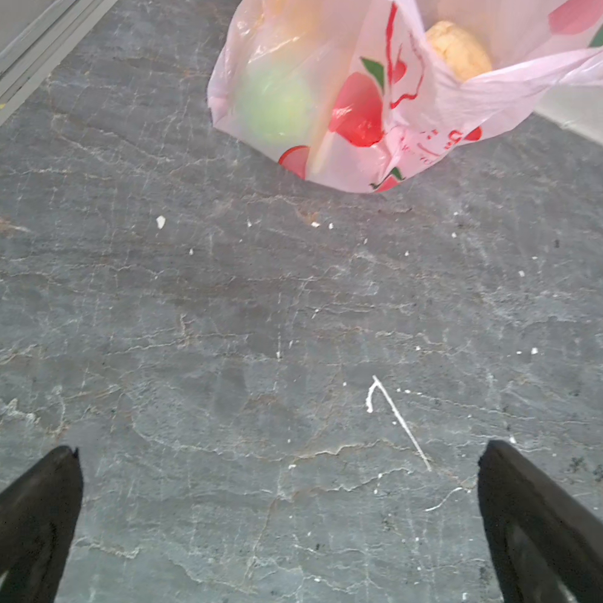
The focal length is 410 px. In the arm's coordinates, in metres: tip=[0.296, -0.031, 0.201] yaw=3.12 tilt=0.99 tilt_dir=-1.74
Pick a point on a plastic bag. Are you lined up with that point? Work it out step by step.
Plastic bag: at (336, 91)
Going straight down, the gripper lands at: (212, 484)
Gap right in the image ≈ 0.068 m
Gap up in the image ≈ 0.240 m
Image right, in the arm's axes = (cos(yaw), sin(yaw)) = (cos(3.12), sin(3.12)) = (-1.000, 0.022)
Image up, in the arm's axes = (-sin(yaw), cos(yaw)) = (-0.022, -1.000)
Move = gap right × image right + gap up × image up = 0.068 × (-1.000, 0.022) + 0.240 × (-0.022, -1.000) = (-0.073, -0.239) m
Goal = tip + move = (0.296, -0.031) + (-0.073, -0.239) = (0.223, -0.270) m
Length of the move = √((-0.073)² + (-0.239)²) = 0.250 m
Lined up (within 0.02 m)? 0.250 ≥ 0.02, so no
